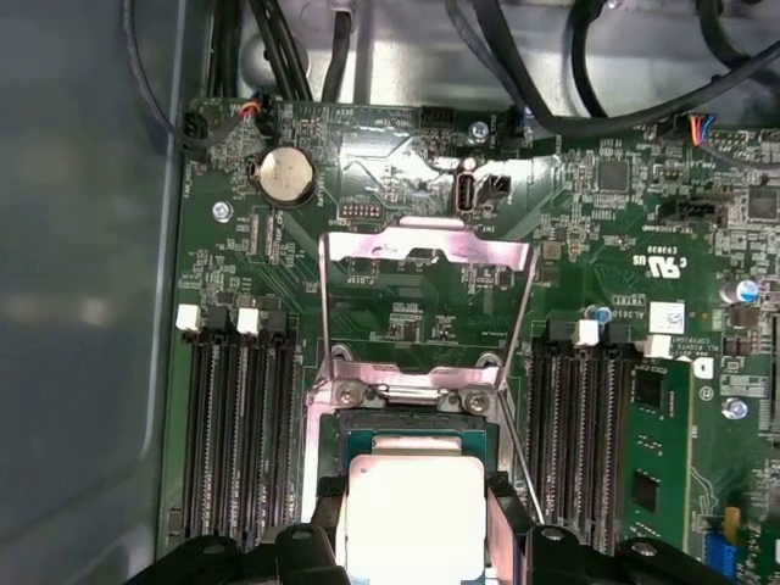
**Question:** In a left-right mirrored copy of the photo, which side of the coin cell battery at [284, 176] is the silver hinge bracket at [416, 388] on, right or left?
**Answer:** left

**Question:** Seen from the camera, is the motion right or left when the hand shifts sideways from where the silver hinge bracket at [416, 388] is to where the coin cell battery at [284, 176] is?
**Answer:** left

